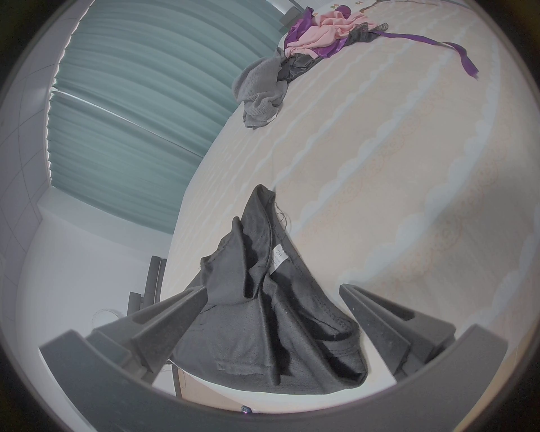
pixel column 352, row 153 observed depth - 12 cm
pixel column 211, row 276 observed depth - 22 cm
lens-to-pixel column 355, row 335 distance - 7 cm
pixel column 297, row 309 distance from lens - 11 cm
camera depth of pixel column 374, row 258 - 8 cm
depth of pixel column 315, row 280 - 11 cm
measured depth of pixel column 349, row 142 - 13 cm
